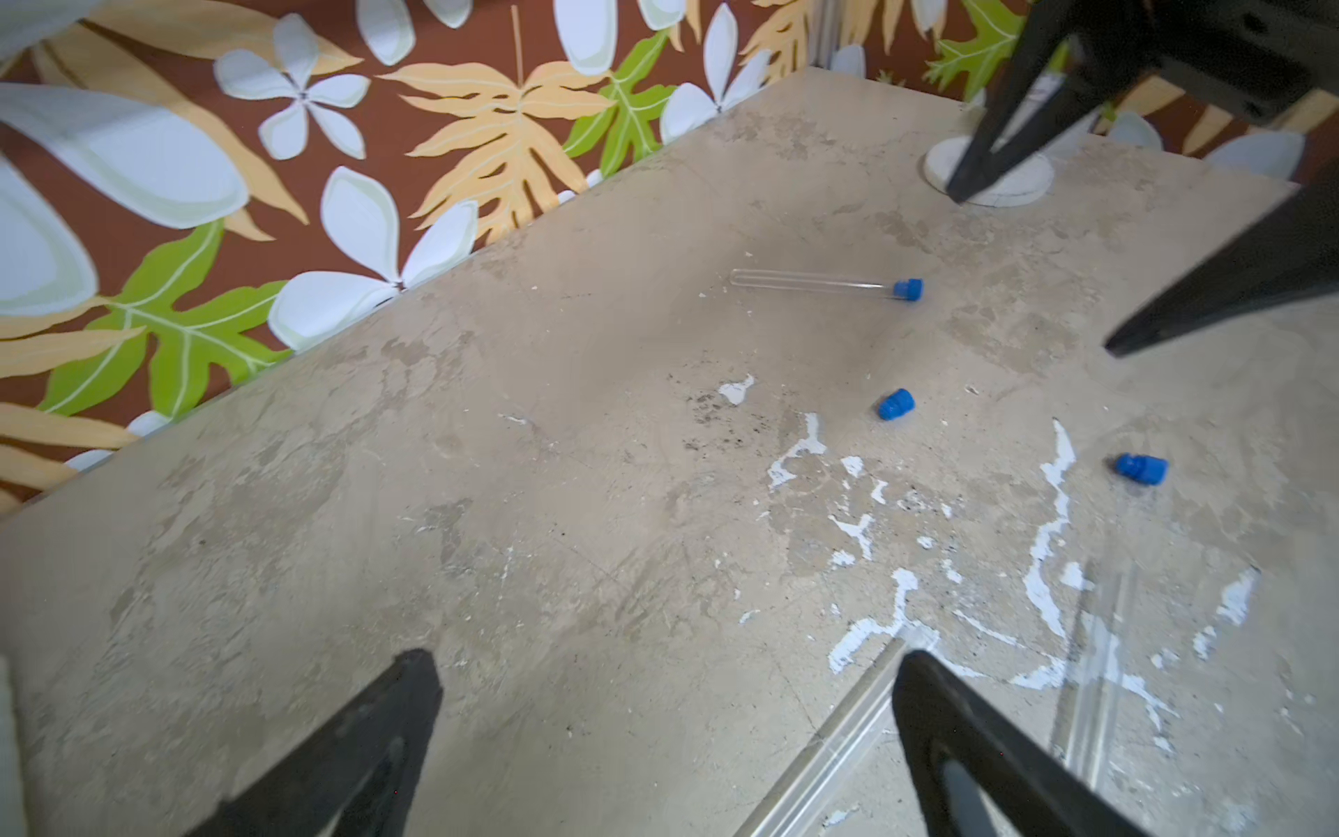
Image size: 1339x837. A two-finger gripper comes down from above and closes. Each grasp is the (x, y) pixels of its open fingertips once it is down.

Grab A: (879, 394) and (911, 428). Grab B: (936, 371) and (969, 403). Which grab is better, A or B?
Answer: A

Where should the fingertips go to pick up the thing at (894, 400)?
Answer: [[879, 392], [907, 430]]

